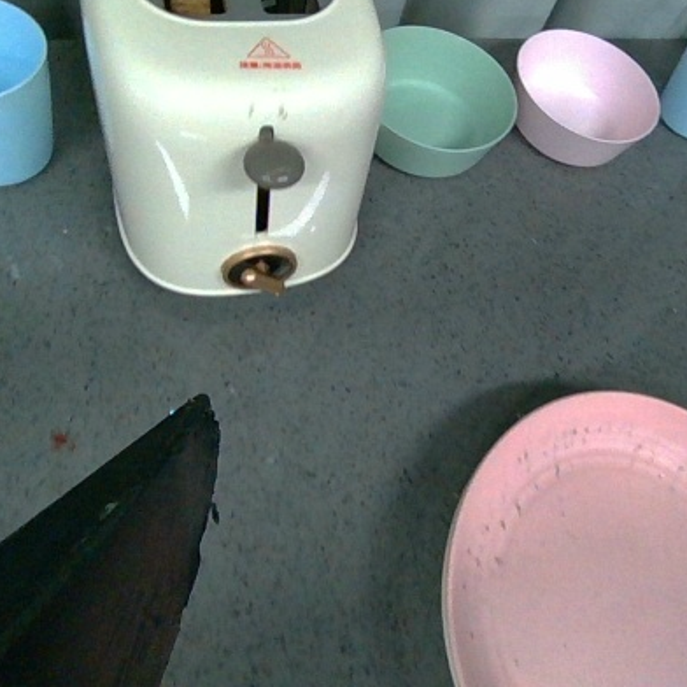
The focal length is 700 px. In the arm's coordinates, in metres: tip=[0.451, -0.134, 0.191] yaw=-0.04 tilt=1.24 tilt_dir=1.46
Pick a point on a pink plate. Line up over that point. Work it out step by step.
Pink plate: pixel (626, 551)
Where the gripper would land: below the picture
Offset right in the picture: about 0.164 m
Offset up in the picture: about 0.088 m
Picture right, in the arm's axes = (cos(yaw), sin(yaw)) = (cos(-0.04), sin(-0.04)) = (0.999, -0.040)
Picture up, in the arm's axes = (-sin(yaw), cos(yaw)) = (0.040, 0.999)
Move = offset right * picture right + offset up * picture up = 0.164 * (0.999, -0.040) + 0.088 * (0.040, 0.999) = (0.167, 0.081) m
New position = tip + move = (0.451, -0.134) + (0.167, 0.081) = (0.618, -0.053) m
Length of the move = sqrt(0.167^2 + 0.081^2) = 0.186 m
Lined up to begin with (within 0.02 m)? 0.186 >= 0.02, so no
